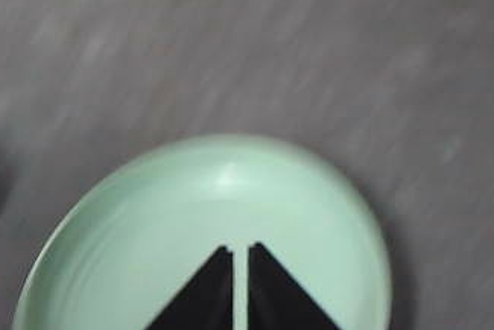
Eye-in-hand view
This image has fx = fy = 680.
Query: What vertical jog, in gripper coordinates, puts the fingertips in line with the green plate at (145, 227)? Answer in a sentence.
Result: In the gripper's frame, the vertical correction needed to align with the green plate at (145, 227) is 15 centimeters down.
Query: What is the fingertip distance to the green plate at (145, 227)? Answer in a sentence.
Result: The green plate at (145, 227) lies roughly 30 centimeters from the fingertips.
